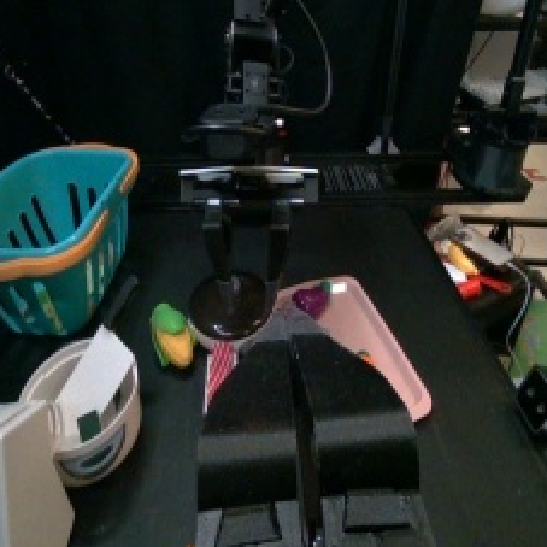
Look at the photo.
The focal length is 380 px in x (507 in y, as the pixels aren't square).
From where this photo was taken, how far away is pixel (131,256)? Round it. 63 cm
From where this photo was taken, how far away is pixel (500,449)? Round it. 41 cm
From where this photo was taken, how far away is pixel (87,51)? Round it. 80 cm
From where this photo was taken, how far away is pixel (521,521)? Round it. 36 cm
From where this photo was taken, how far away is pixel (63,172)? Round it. 61 cm
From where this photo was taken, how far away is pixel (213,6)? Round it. 79 cm
